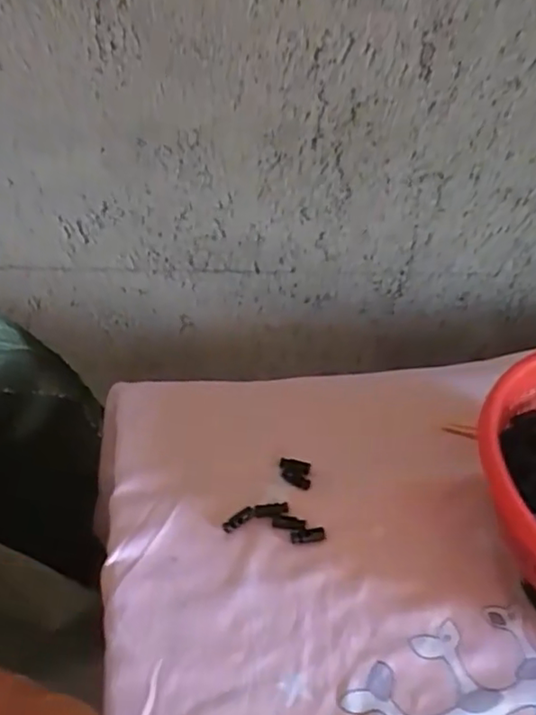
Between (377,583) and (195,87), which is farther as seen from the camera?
(195,87)

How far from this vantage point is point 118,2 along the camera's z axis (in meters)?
0.588

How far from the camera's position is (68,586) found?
53.6cm

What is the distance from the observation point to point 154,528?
416mm

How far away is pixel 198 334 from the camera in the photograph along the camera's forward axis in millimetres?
840

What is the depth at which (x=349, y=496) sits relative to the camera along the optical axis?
45.9 centimetres

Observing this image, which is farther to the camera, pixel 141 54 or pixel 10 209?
pixel 10 209

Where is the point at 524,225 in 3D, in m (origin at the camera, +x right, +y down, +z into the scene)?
(0.310, -0.153, 0.795)

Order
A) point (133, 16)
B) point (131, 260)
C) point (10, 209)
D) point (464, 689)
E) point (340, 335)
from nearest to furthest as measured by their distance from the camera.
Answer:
1. point (464, 689)
2. point (133, 16)
3. point (10, 209)
4. point (131, 260)
5. point (340, 335)

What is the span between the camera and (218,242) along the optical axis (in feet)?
2.463

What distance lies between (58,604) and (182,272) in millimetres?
420

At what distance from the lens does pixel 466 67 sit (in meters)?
0.678

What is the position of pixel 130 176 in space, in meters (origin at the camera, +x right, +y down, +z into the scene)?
(-0.150, -0.189, 0.680)

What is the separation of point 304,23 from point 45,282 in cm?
39.2

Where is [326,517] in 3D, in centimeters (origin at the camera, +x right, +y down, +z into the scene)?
(4.2, 11.8, 43.8)

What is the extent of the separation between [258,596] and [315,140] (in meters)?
0.493

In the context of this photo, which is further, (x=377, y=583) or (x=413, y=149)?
(x=413, y=149)

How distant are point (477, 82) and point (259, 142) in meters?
0.230

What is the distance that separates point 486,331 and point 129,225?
51.3cm

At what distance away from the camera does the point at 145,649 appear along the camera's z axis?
34.6 centimetres

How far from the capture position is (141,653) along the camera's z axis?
13.57 inches

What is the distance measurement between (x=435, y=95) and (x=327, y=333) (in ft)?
1.000

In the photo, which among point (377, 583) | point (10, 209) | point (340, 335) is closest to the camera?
point (377, 583)
